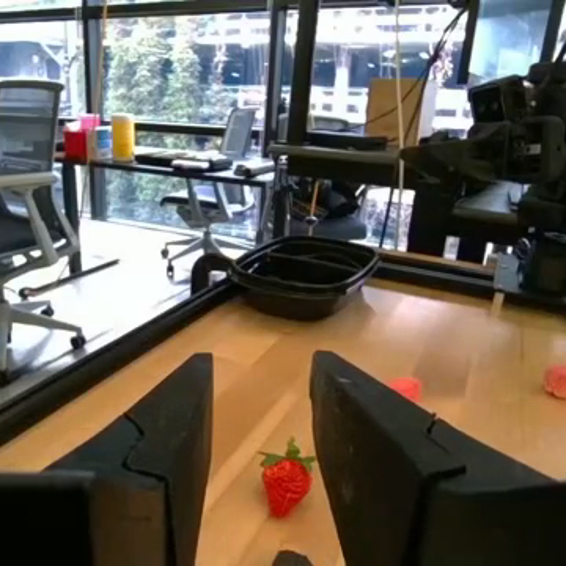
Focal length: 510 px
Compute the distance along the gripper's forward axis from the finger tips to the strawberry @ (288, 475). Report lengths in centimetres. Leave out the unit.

15.4

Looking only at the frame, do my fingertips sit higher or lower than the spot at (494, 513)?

higher

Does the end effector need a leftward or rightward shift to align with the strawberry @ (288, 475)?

right

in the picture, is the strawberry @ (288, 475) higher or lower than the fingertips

lower

